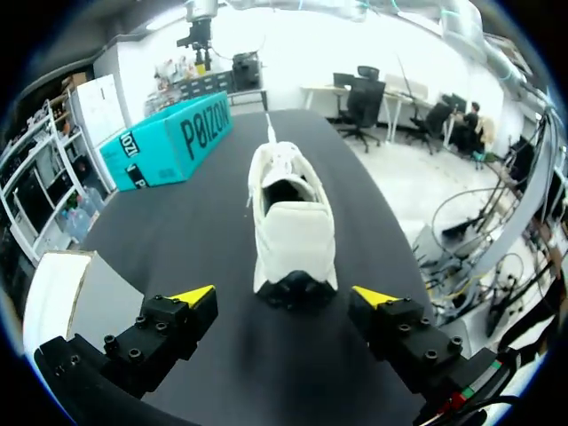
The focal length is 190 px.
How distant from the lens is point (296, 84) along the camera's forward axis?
94.80 inches

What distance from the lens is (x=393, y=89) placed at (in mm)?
2352

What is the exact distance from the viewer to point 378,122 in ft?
9.50

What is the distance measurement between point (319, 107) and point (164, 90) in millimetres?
2822

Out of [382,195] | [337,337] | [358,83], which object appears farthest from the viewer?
[358,83]

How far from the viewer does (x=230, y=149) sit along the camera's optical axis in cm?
49.1

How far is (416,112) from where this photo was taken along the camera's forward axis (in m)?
2.12

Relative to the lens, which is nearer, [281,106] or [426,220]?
[426,220]

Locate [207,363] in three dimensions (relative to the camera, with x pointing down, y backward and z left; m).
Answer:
(0.148, -0.137, 0.080)

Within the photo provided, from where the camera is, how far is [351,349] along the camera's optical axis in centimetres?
14.5

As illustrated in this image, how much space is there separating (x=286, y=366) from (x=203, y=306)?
0.12 m

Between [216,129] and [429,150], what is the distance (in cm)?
314.9

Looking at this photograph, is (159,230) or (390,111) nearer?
(159,230)

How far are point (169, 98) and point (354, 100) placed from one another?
2925mm

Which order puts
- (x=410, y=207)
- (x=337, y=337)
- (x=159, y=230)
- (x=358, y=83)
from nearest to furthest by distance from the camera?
(x=337, y=337) < (x=159, y=230) < (x=410, y=207) < (x=358, y=83)

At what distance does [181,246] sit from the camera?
0.25 meters

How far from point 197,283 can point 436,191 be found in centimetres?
221.2

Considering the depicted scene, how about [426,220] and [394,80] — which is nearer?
[426,220]

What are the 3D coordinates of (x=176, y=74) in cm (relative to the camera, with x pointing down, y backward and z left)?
(-246.0, -208.3, 187.2)

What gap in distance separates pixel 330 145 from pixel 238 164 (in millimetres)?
252

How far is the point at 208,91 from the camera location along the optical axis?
214.1 cm

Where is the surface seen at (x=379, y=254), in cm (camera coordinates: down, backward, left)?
(4.8, -22.5, -12.5)

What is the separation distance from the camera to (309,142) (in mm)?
490
